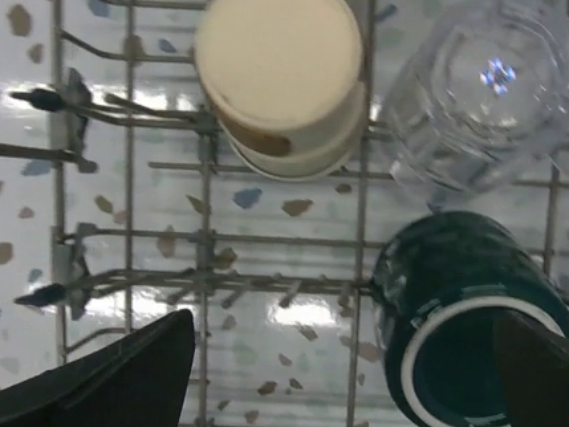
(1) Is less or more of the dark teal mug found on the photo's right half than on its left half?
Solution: more
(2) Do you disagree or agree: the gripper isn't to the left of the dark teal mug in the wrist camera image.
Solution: disagree
